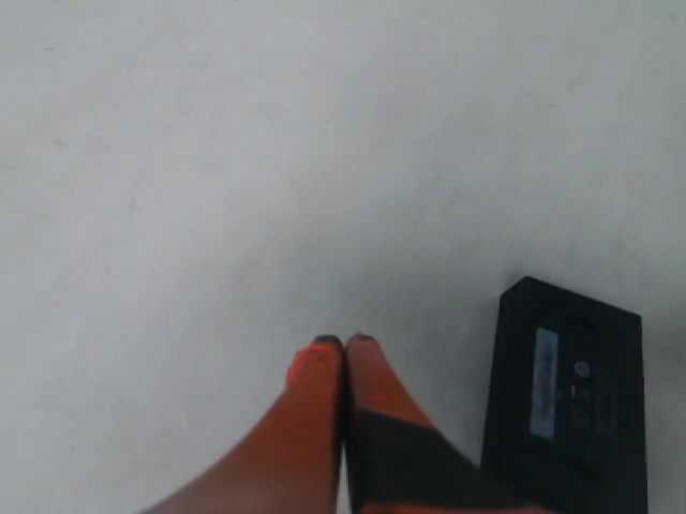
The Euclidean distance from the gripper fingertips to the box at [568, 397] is 11.0 centimetres.
